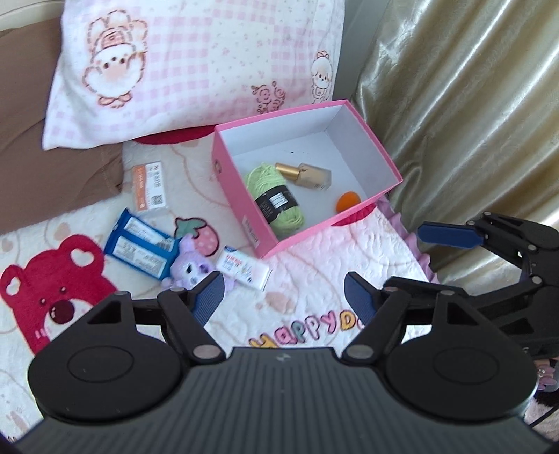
Range to pixel (262, 18), in centimeters? Number only. Answer: 39.3
What distance separates pixel (504, 226) from the camera, in centimeters? Number only. Answer: 15.6
The cream cartoon-print blanket located at (314, 251) and the blue foil packet located at (139, 248): which of them is farther from the lens? Answer: cream cartoon-print blanket
which is nearer, pixel (334, 229) or pixel (184, 251) Answer: pixel (184, 251)
The blue foil packet located at (139, 248) from pixel (334, 229), distance, in centimeters? Number only. Answer: 34.5
Give me the range from the camera to pixel (461, 116). Give it in centimeters. Number only. Answer: 57.8
Compared with pixel (463, 41), is pixel (108, 200) farther from the camera? Write 1 for yes and 0 for no. Answer: 0
Find the real distance, not the image one, between pixel (184, 251) and the cream cartoon-print blanket located at (314, 251). Give it in centimeters. Number only. Answer: 22.3
